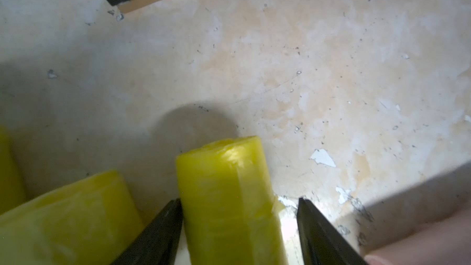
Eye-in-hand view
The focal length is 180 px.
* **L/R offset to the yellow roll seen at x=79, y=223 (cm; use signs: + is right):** -7.0
